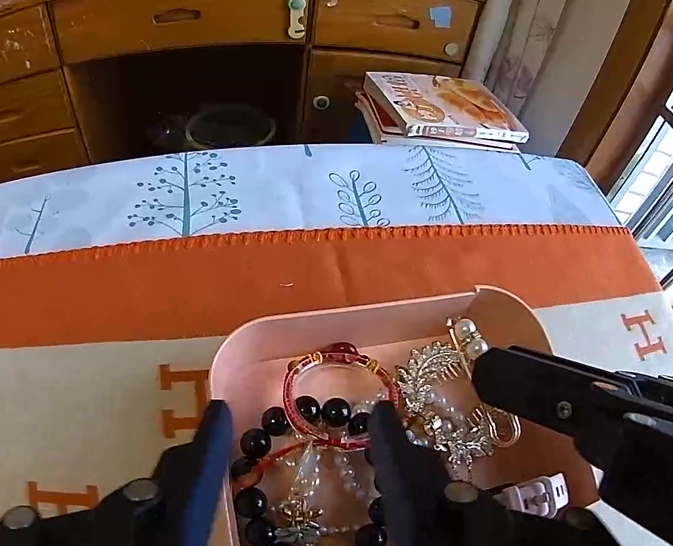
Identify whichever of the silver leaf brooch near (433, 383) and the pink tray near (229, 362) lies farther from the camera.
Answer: the silver leaf brooch
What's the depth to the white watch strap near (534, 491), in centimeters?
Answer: 14.9 cm
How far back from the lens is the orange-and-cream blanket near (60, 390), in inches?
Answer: 7.7 in
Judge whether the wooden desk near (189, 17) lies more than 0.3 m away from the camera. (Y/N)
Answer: Y
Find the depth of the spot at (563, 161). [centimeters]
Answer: 41.8 cm
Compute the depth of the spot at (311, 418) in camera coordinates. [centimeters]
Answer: 19.7 cm
